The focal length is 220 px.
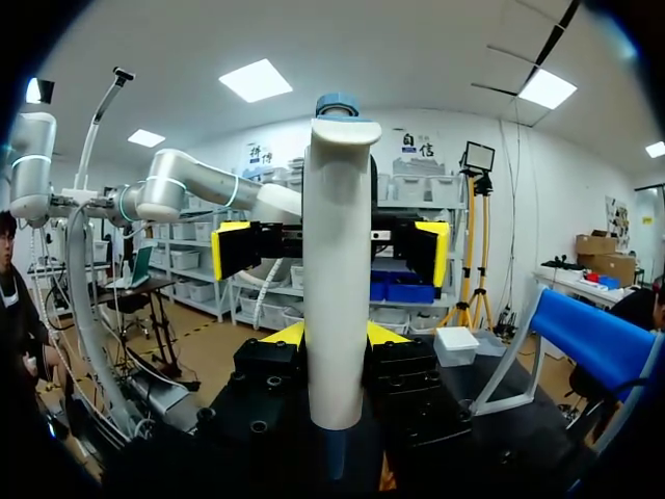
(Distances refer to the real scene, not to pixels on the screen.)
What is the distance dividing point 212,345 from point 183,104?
2.781m

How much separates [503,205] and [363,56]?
2.142 metres

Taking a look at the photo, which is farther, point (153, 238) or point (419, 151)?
point (153, 238)

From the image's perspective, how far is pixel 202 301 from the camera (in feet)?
8.125

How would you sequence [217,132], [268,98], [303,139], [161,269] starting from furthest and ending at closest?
[161,269], [217,132], [303,139], [268,98]

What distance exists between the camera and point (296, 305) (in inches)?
88.01

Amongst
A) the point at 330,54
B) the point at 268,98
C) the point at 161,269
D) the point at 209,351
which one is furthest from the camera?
the point at 161,269

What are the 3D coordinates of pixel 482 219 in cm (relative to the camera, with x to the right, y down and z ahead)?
(159.8, -25.5, 201.2)

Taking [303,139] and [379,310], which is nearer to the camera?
[379,310]

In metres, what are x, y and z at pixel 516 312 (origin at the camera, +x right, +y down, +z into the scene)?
(2.219, 0.853, 1.918)

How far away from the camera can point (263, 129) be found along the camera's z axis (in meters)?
2.677

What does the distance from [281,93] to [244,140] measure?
3.675 feet

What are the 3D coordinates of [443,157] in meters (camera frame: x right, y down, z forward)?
(1.197, -0.965, 2.130)

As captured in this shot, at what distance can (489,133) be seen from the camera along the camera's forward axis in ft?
6.394

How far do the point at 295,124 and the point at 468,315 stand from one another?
288.9cm

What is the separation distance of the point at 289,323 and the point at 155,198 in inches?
69.12

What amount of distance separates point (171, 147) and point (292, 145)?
2.560 meters

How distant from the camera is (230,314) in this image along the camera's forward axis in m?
2.534

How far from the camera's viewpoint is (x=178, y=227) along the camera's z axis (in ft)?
8.274

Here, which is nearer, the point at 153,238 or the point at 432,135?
the point at 432,135

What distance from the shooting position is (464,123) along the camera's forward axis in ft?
6.654

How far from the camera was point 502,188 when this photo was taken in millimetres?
1953

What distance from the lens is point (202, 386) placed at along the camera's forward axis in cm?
111.0
